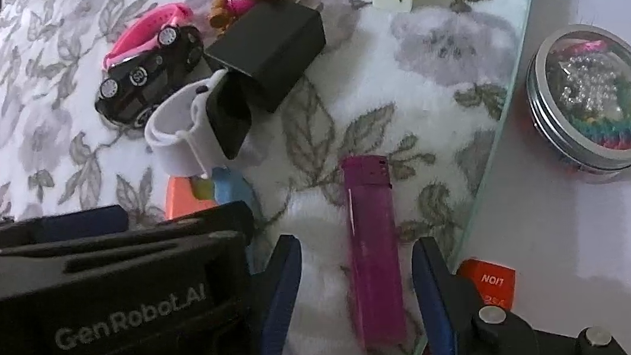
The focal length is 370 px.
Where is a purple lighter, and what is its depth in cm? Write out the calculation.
Position in the image: (377, 308)
Endpoints: (350, 253), (398, 248)
Apparent size = √((398 − 350)² + (253 − 248)²) = 48 px
Actual size ≈ 1.9 cm
Distance from the camera = focal length × actual size ÷ apparent size = 370 × 1.9 ÷ 48 = 14.6 cm
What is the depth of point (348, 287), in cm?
14.7
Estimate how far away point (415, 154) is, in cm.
16.6
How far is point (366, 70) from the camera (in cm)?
18.5
